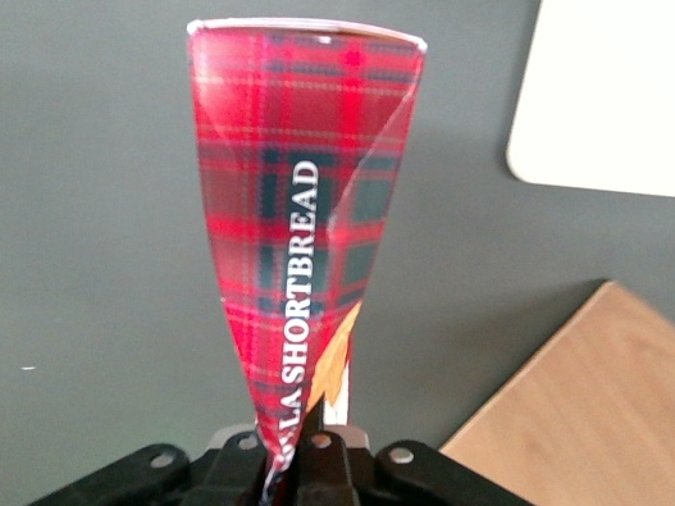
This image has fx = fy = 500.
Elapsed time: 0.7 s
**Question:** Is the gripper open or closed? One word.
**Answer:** Closed

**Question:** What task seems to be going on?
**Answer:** Gripping and holding a shortbread package

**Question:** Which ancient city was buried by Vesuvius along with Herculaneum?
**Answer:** Pompeii

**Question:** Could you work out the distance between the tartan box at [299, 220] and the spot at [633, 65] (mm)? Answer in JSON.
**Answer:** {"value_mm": 528}

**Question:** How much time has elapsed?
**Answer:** The elapsed time is 0.7 s.

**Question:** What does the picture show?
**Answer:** A black gripper holds a red tartan shortbread package above a grey surface, with a white object and a wooden one nearby.

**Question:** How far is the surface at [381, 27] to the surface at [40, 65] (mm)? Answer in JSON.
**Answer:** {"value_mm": 339}

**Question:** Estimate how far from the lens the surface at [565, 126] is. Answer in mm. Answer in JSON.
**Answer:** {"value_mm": 509}

